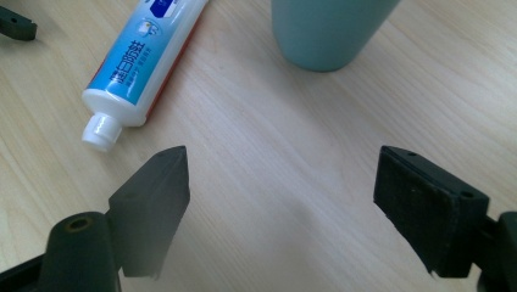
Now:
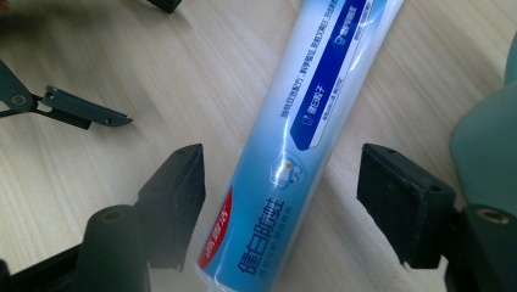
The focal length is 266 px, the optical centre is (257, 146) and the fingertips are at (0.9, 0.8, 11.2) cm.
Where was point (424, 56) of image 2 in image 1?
out of view
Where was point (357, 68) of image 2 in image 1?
out of view
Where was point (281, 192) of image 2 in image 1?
[142, 38]
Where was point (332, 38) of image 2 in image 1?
out of view
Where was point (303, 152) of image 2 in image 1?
[159, 19]
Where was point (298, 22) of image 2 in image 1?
out of view
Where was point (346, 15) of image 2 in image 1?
out of view
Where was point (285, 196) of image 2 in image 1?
[145, 41]
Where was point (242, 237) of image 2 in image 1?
[113, 64]
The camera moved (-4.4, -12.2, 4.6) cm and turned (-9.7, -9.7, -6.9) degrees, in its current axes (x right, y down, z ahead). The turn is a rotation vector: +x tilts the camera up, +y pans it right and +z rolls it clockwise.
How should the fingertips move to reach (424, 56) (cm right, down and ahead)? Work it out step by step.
In image 1: out of view, so can't triangulate
Depth by eye ≈ 15.0 cm
Right of the camera ≈ 9.6 cm
Down from the camera ≈ -5.2 cm
From the fingertips = (right, down, depth) - fingertips = (9.6, -5.2, 15.0) - (0.9, 0.8, 11.2) = (8.7, -6.0, 3.8) cm
Between the fingers? no
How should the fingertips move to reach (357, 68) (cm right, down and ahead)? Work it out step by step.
In image 1: out of view, so can't triangulate
Depth by eye ≈ 13.3 cm
Right of the camera = (x - centre x) * depth / focal length = (357 - 257) * 13.3 / 266 = 5.0 cm
Down from the camera = (y - centre y) * depth / focal length = (68 - 146) * 13.3 / 266 = -3.9 cm
From the fingertips = (right, down, depth) - fingertips = (5.0, -3.9, 13.3) - (0.9, 0.8, 11.2) = (4.1, -4.7, 2.1) cm
Between the fingers? no
